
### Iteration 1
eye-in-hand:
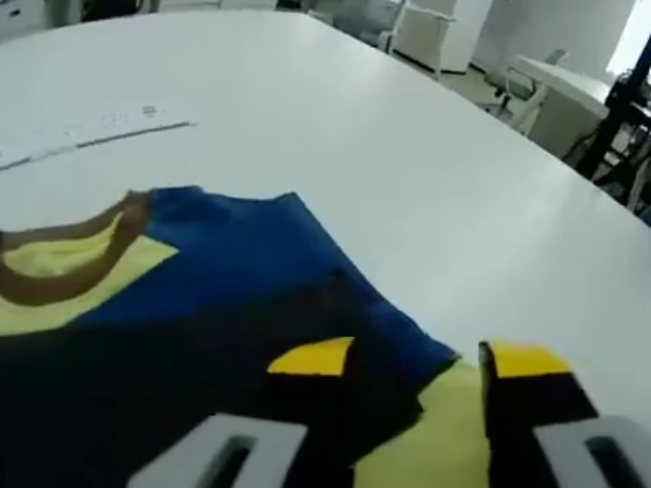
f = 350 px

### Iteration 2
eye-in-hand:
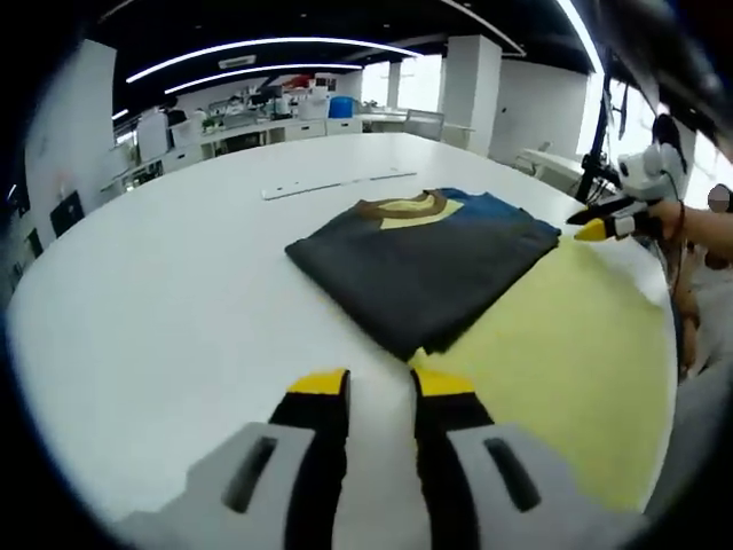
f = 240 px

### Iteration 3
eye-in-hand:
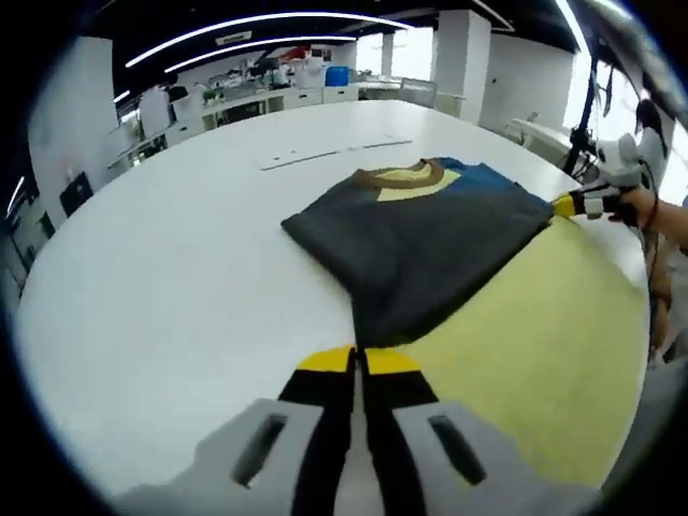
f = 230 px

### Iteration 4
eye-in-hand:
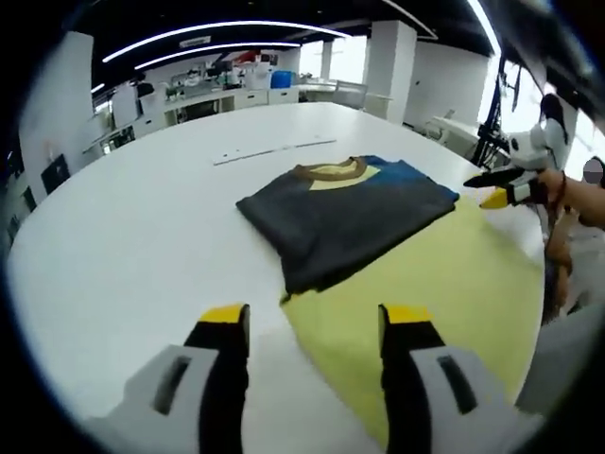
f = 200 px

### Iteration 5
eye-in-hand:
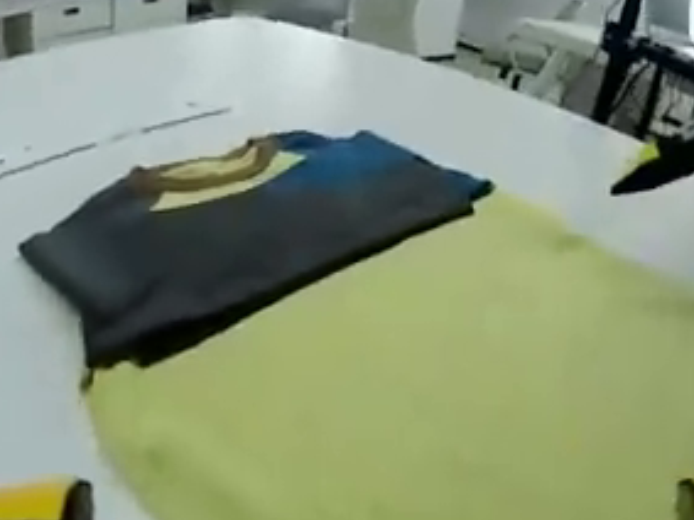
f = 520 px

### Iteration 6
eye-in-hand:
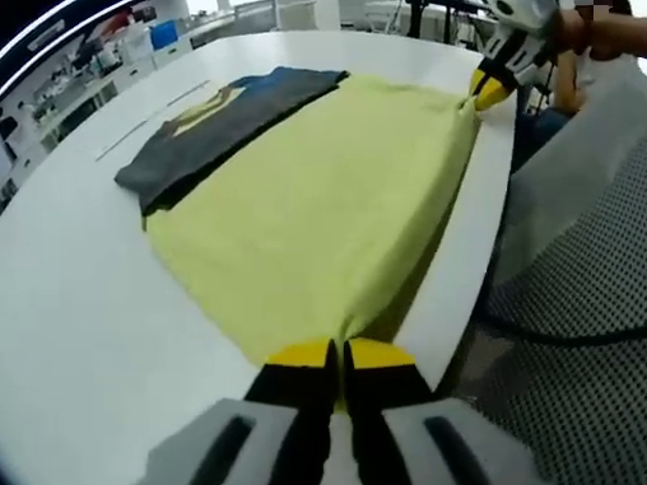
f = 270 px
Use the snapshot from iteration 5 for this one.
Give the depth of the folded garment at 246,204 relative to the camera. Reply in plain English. The depth of the folded garment at 246,204 is 37.7 centimeters.
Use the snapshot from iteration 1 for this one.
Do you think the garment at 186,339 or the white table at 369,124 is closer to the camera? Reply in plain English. The nearer to the camera, of the garment at 186,339 and the white table at 369,124, is the garment.
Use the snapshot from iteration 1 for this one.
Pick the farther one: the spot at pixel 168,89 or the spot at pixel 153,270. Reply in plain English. Of the spot at pixel 168,89 and the spot at pixel 153,270, the one sitting further away is the spot at pixel 168,89.
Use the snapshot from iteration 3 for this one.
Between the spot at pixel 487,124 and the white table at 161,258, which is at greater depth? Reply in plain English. Seen from the camera, of the spot at pixel 487,124 and the white table at 161,258 the further one is the spot at pixel 487,124.
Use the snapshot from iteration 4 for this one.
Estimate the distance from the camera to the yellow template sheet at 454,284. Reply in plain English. The yellow template sheet at 454,284 appears at a camera distance of 17.1 centimeters.
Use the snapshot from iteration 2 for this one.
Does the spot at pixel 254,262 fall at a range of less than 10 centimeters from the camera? no
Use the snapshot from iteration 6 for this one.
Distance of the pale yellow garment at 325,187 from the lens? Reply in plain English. The pale yellow garment at 325,187 is at a depth of 21.7 centimeters.
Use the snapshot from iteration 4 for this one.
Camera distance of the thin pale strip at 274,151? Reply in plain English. The thin pale strip at 274,151 lies at roughly 39.4 centimeters from the camera.
